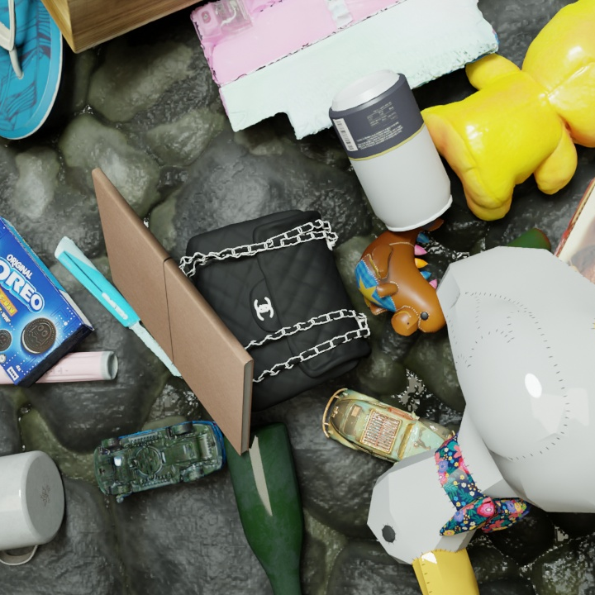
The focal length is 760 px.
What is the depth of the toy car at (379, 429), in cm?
62.2
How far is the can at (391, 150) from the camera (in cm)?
59.7
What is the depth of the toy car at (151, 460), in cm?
66.0
